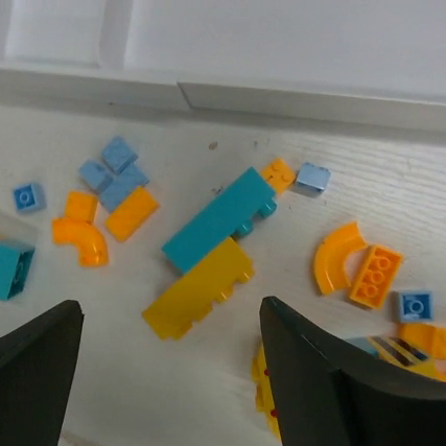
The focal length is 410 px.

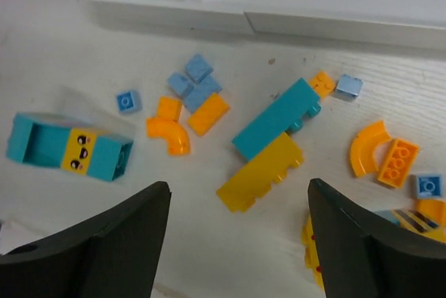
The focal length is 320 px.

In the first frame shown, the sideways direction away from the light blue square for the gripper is right.
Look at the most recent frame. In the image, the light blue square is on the left.
